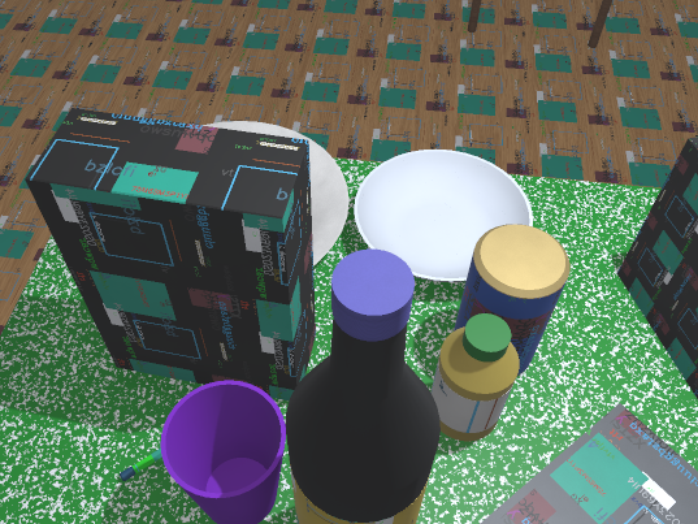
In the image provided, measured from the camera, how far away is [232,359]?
519mm

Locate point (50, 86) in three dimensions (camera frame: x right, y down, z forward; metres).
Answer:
(-0.919, -0.539, 2.115)

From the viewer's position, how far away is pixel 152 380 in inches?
22.19

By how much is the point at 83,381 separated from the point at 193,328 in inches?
5.29

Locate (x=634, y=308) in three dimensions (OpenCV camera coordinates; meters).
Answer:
(0.245, 0.040, 0.617)

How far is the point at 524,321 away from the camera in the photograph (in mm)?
499

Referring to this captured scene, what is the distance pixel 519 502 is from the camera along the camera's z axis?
1.614 feet

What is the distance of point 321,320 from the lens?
1.978 ft

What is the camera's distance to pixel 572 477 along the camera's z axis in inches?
19.83

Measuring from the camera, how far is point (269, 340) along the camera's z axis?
1.594 ft

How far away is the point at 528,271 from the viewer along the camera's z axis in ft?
1.594

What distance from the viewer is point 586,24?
2343mm

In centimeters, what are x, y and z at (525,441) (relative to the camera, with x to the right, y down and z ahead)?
(13.3, 13.6, 53.9)
